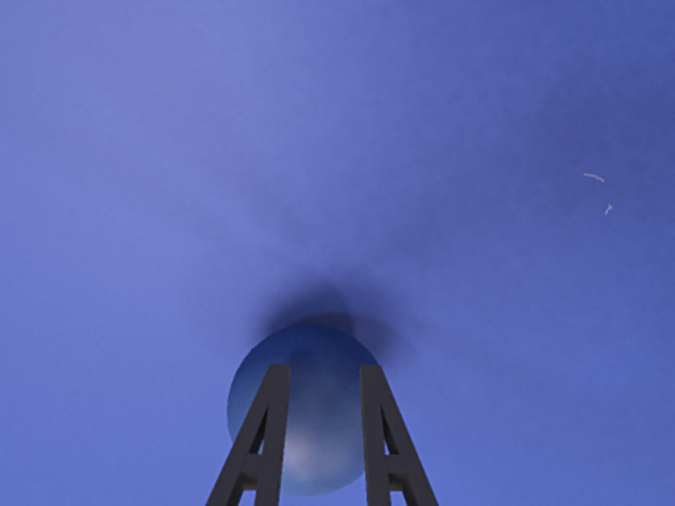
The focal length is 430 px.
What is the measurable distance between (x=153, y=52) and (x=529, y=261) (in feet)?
0.345

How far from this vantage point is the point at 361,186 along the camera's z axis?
106 millimetres

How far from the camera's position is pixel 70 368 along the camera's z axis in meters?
0.136

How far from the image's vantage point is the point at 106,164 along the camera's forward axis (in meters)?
0.102

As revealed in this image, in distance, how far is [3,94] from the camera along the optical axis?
93mm

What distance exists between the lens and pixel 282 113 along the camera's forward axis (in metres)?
0.097

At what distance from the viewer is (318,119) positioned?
98mm

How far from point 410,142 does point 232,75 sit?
0.139ft

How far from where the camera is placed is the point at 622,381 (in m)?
0.144

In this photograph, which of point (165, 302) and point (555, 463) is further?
point (555, 463)

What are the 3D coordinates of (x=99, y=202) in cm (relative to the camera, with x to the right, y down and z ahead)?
(-5.9, -1.3, 10.7)

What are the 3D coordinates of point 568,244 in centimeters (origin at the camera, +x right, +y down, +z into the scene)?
(6.2, -0.2, 11.6)

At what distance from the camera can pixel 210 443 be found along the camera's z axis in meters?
0.156

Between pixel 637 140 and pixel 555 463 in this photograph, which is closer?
pixel 637 140

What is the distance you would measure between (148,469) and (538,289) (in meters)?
0.153

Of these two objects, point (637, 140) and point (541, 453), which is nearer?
point (637, 140)

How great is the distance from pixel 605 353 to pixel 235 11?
0.142 metres
